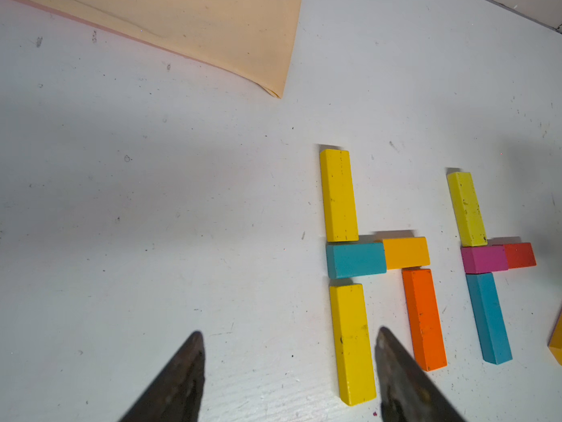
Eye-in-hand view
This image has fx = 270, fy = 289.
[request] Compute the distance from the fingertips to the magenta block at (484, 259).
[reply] Approx. 13.3 in.
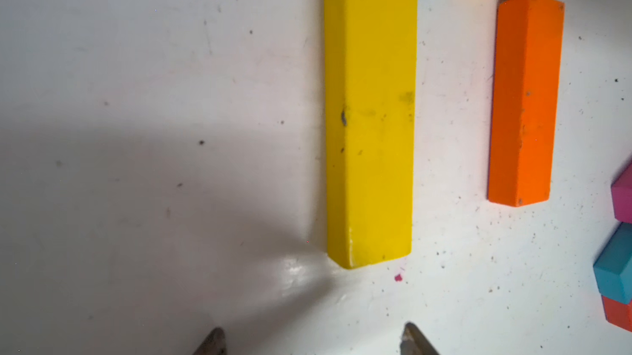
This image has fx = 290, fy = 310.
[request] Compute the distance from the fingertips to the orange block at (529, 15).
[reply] Approx. 5.9 in.
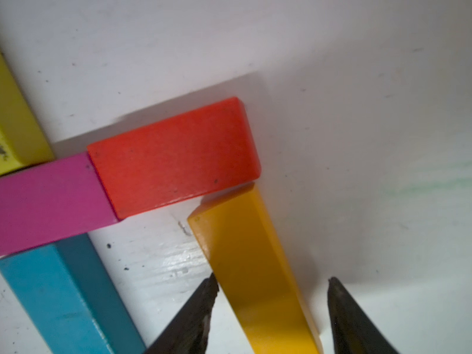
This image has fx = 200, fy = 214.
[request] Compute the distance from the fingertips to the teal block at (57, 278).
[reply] Approx. 3.6 in.
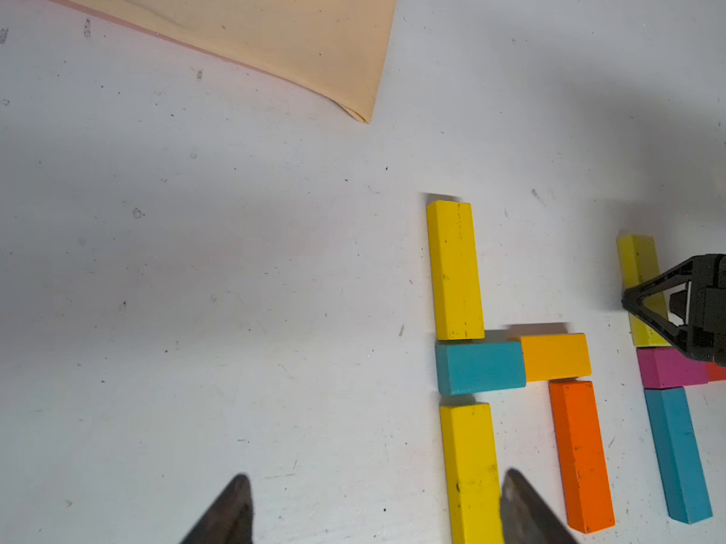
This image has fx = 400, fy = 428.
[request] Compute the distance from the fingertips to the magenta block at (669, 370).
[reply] Approx. 13.0 in.
